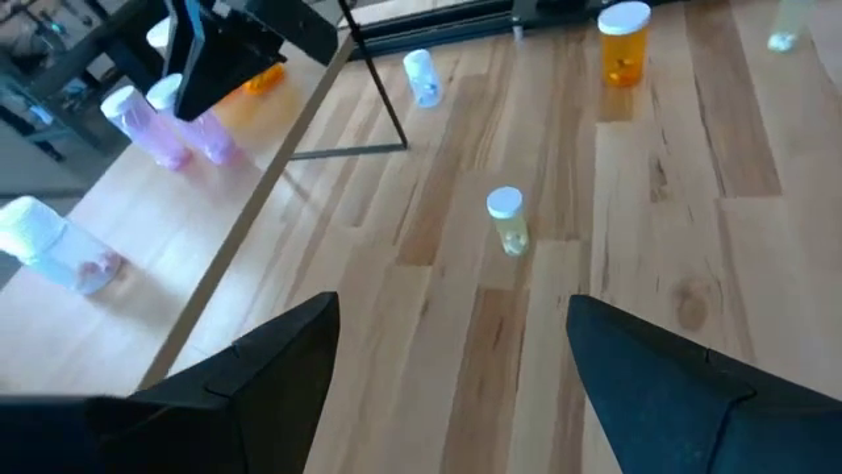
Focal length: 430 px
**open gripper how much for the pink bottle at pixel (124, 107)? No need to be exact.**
1 inch

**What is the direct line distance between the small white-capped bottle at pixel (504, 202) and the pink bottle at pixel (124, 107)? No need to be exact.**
11 inches

